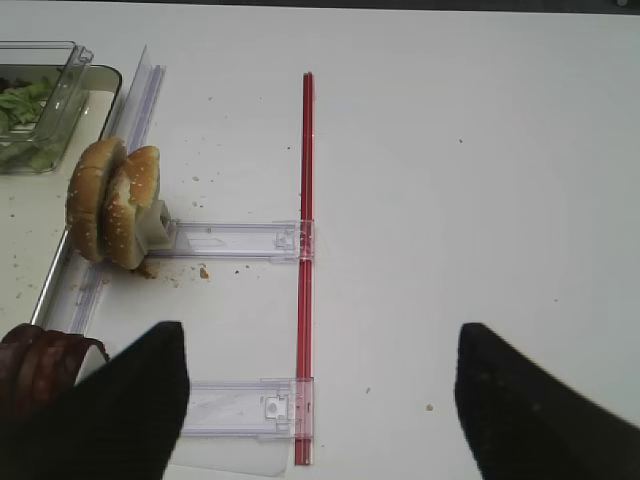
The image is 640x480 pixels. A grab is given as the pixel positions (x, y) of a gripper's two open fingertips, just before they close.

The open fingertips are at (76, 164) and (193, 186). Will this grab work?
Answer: Yes

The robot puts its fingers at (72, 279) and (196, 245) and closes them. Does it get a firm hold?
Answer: No

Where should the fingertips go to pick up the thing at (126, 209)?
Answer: [[58, 211], [173, 179]]

